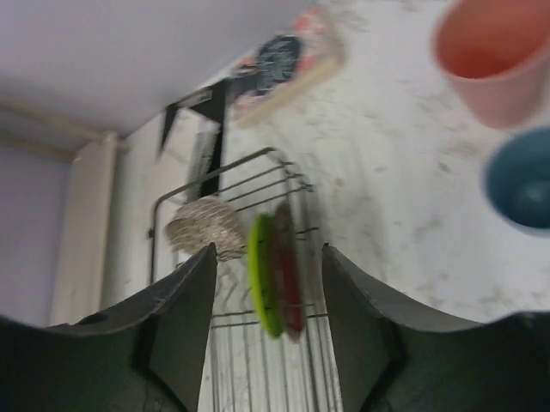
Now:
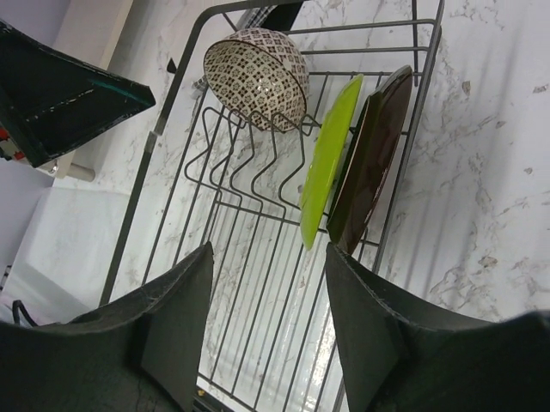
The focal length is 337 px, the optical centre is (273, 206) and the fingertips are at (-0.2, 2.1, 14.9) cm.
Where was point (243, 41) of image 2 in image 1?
[183, 218]
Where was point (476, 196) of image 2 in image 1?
[375, 253]
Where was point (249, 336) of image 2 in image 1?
out of view
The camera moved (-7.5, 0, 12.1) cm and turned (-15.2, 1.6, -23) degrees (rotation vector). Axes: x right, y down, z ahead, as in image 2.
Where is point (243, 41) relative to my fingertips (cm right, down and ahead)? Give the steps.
In image 1: (183, 218)
Lens distortion: small
With the camera's turn undone = (183, 218) rotated by (15.2, -1.6, 23) degrees = (190, 89)
Parallax in x = 190 - 243 = -53 px
Pixels from centre = 190 - 273 = -83 px
Depth = (focal length × move right - pixels from centre × move ahead) / parallax = (337 × (-7.5) - (-83) × 12.1) / (-53) = (-2527.5 - (-1004.3)) / (-53) = -1523.2 / (-53) = 28.7 cm
Right of the camera ≈ -2.6 cm
Down from the camera ≈ -14.2 cm
From the fingertips = (right, down, depth) - fingertips = (-2.6, -14.2, 28.7) - (-0.2, 2.1, 14.9) = (-2.4, -16.3, 13.8) cm
If I closed now, would that point be between the fingertips? no
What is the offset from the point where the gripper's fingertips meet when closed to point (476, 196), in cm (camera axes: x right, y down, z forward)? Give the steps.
In image 1: (375, 253)
Lens distortion: small
With the camera's turn undone = (375, 253) rotated by (15.2, -1.6, 23) degrees = (355, 199)
Parallax in x = 355 - 476 = -121 px
Pixels from centre = 355 - 273 = 82 px
Depth = (focal length × move right - pixels from centre × move ahead) / parallax = (337 × (-7.5) - 82 × 12.1) / (-121) = (-2527.5 - 992.2) / (-121) = -3519.7 / (-121) = 29.1 cm
Right of the camera ≈ 17.7 cm
Down from the camera ≈ -0.9 cm
From the fingertips = (right, down, depth) - fingertips = (17.7, -0.9, 29.1) - (-0.2, 2.1, 14.9) = (17.9, -3.0, 14.2) cm
If I closed now, would that point be between the fingertips? no
